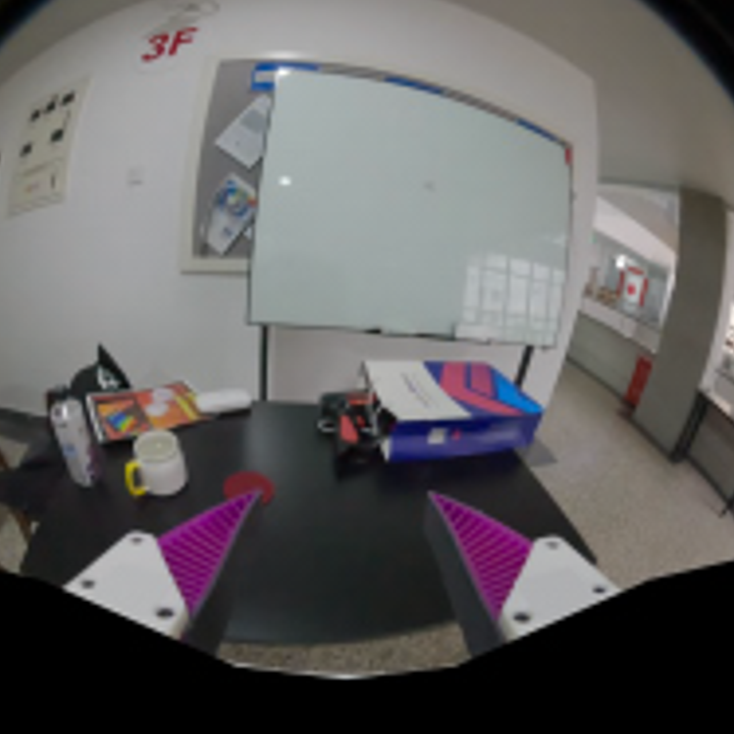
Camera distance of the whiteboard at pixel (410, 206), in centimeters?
Approx. 100.8 centimeters
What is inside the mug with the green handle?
The mug's handle is yellow, not green, and I can't make out what is inside it.
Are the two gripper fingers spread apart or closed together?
The gripper fingers are spread apart.
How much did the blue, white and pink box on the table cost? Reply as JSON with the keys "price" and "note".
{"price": null, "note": "The photo can't show what the box cost."}
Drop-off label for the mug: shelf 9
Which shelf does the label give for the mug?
Shelf 9
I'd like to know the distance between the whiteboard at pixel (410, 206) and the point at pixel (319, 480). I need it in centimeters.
Approx. 85.8 centimeters
